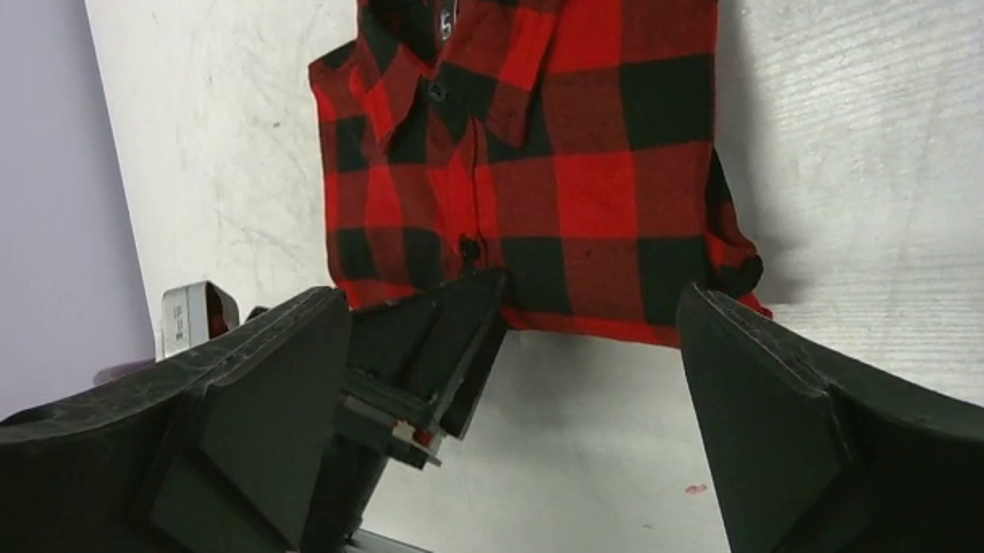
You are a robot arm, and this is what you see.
Q1. Along the gripper's pointing direction, would the flannel seen at x=514, y=109 lie beyond a 0.3 metres advance? Reply YES or NO.
A1. NO

Q2. Gripper pointing at the flannel seen at x=514, y=109 with under 0.04 metres of offset from its axis? Reply YES or NO.
A2. NO

